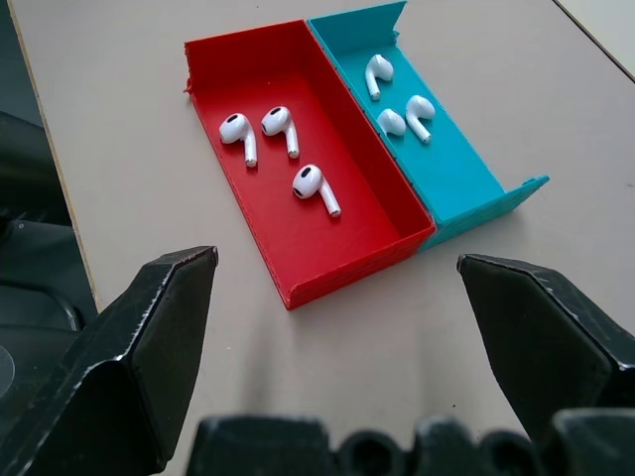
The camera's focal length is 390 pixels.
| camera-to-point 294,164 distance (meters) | 0.218 |
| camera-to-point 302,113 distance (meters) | 0.235 |
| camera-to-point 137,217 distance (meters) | 0.196 |
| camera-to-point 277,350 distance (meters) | 0.174 |
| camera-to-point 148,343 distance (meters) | 0.060 |
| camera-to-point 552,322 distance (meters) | 0.068 |
